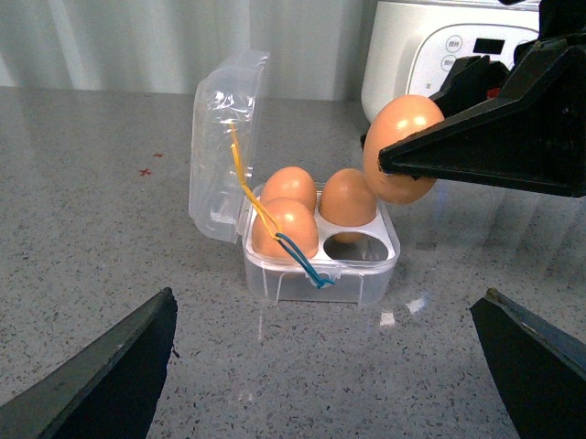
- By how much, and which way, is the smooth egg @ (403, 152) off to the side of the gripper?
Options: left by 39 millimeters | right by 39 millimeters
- right by 39 millimeters
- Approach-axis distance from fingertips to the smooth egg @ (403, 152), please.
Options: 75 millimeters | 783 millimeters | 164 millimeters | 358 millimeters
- 75 millimeters
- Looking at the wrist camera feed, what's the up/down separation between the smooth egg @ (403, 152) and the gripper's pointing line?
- up by 18 millimeters
